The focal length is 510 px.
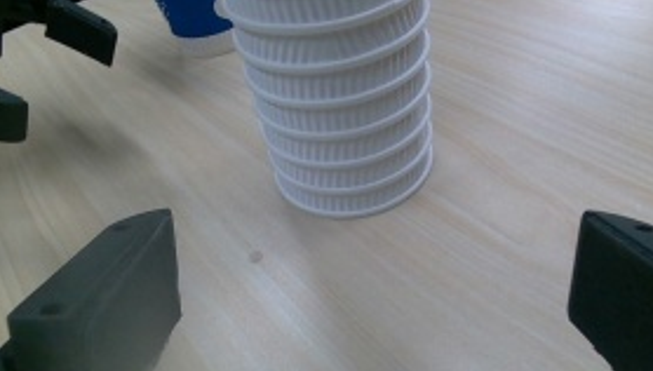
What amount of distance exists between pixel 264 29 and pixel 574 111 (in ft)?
0.56

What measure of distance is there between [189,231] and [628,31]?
277 mm

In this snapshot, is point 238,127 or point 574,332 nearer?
point 574,332

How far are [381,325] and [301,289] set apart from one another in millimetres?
36

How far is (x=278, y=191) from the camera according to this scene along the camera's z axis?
250 millimetres

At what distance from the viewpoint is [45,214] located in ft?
0.87

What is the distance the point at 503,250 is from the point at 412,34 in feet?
0.30

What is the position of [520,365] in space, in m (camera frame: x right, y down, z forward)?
(0.064, 0.059, 0.166)

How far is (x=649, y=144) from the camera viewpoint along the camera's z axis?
23.3 centimetres

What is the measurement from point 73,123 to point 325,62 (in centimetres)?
22.6

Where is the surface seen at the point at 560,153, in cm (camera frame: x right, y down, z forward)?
(10.9, -1.5, 23.8)

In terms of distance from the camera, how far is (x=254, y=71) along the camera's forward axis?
198mm

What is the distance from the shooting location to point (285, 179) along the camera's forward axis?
0.752ft

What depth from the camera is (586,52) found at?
295mm

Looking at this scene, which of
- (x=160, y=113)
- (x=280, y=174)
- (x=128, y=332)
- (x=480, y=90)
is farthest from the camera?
(x=160, y=113)

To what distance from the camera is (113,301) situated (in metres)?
0.07

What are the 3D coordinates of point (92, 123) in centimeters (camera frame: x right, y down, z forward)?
(-15.0, -4.0, 32.9)

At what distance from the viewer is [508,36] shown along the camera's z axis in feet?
1.06

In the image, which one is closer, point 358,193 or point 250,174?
point 358,193

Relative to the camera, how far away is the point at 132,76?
0.37 metres

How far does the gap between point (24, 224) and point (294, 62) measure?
18.0cm

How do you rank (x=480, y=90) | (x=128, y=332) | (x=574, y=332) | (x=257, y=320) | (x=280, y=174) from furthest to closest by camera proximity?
(x=480, y=90), (x=280, y=174), (x=257, y=320), (x=574, y=332), (x=128, y=332)

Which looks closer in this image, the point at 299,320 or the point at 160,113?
the point at 299,320
